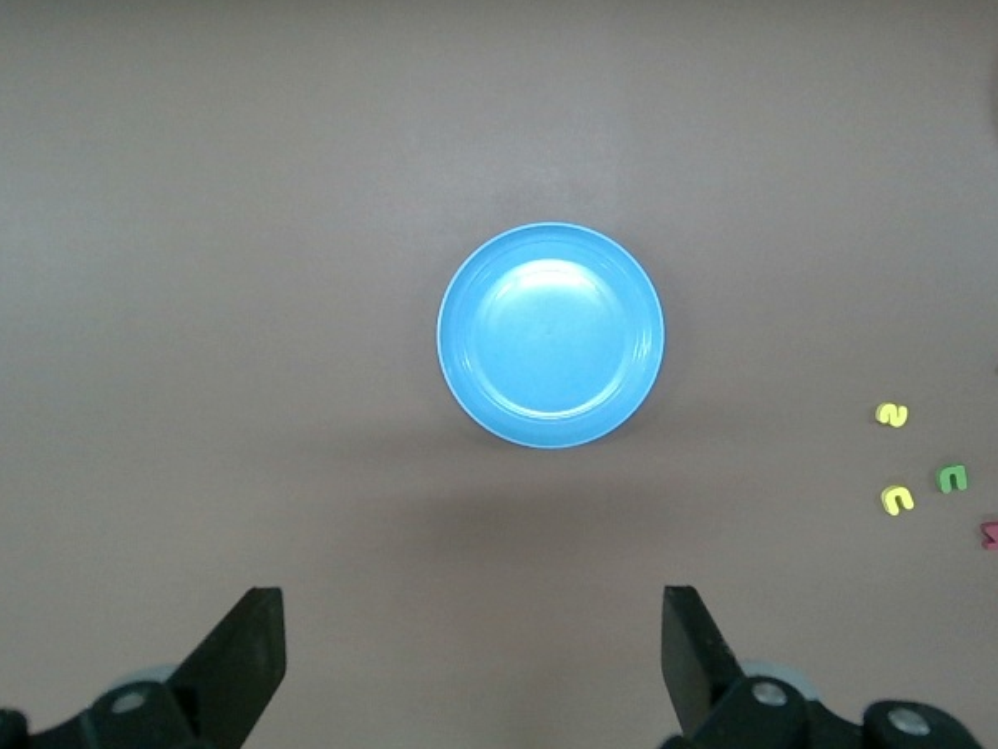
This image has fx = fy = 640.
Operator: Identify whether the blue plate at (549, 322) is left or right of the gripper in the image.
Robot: right
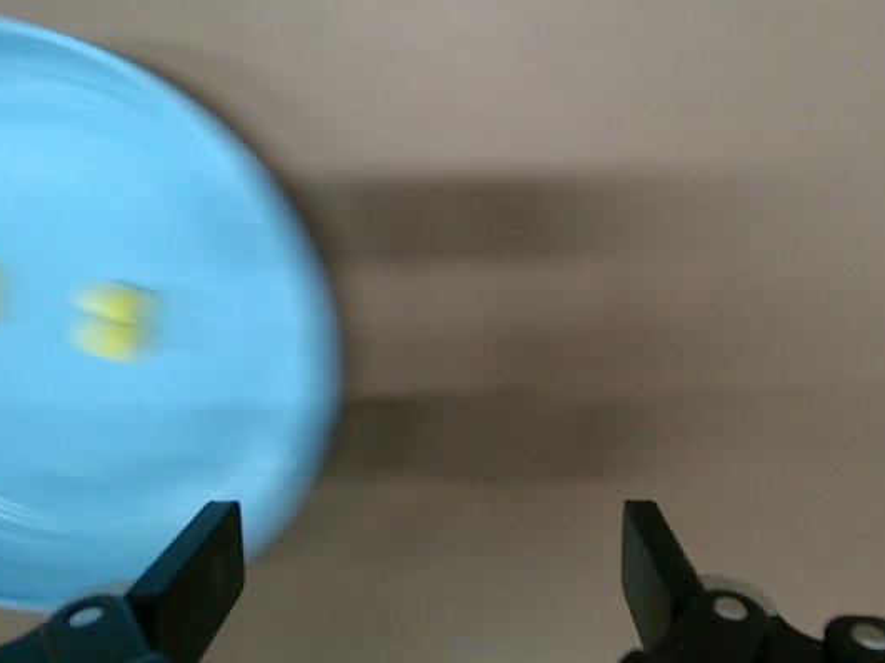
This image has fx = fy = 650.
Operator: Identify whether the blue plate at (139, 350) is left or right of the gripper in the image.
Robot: left
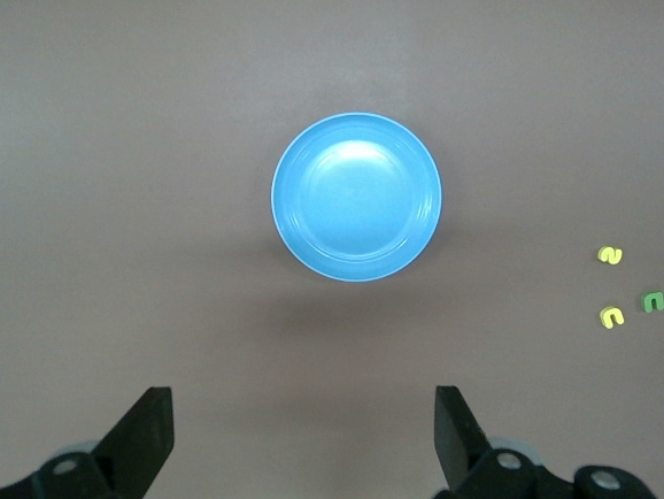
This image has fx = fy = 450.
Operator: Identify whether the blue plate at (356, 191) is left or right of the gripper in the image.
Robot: right
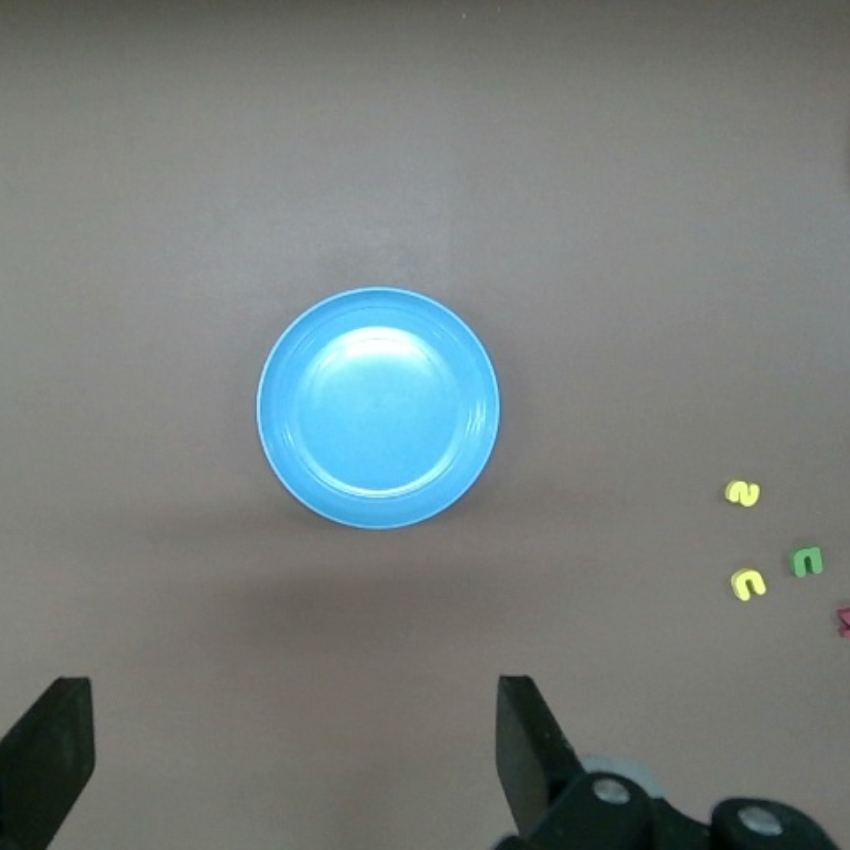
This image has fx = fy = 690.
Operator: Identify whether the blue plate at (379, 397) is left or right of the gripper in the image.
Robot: right
